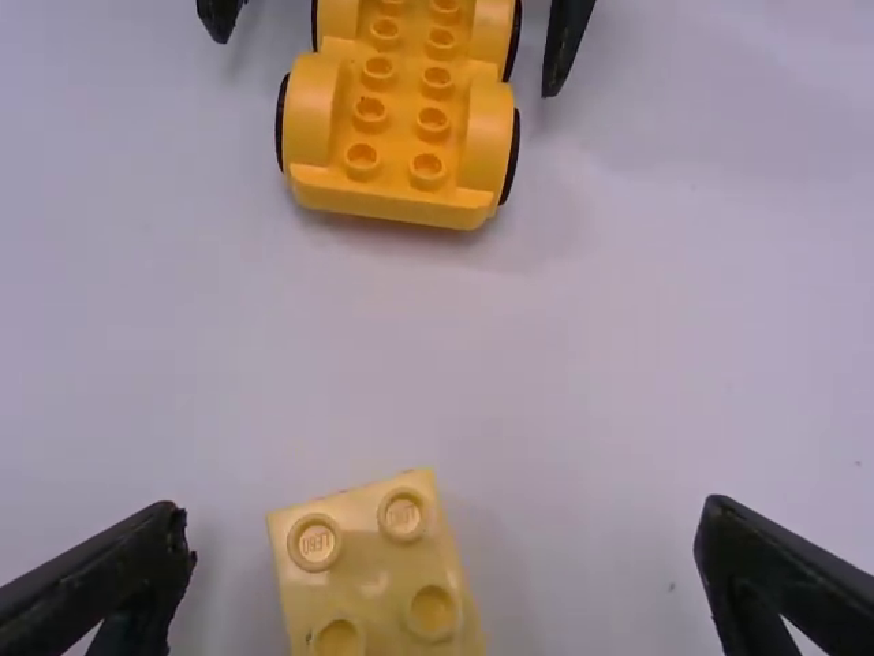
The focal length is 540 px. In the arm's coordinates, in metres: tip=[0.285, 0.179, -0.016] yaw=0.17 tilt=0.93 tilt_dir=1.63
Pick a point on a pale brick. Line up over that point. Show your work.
Pale brick: at (369, 552)
Spot straight below the gripper: (439, 533)
Gap right in the picture ≈ -0.013 m
Gap up in the picture ≈ -0.003 m
Picture right, in the arm's axes = (cos(yaw), sin(yaw)) = (cos(0.17), sin(0.17)) = (0.986, 0.169)
Picture up, in the arm's axes = (-sin(yaw), cos(yaw)) = (-0.169, 0.986)
Move = gap right × picture right + gap up × picture up = -0.013 × (0.986, 0.169) + (-0.003) × (-0.169, 0.986) = (-0.012, -0.005) m
New position = tip + move = (0.285, 0.179) + (-0.012, -0.005) = (0.273, 0.174) m
Length of the move = √((-0.012)² + (-0.005)²) = 0.013 m
Lined up to begin with (within 0.02 m)? 0.013 < 0.02, so yes
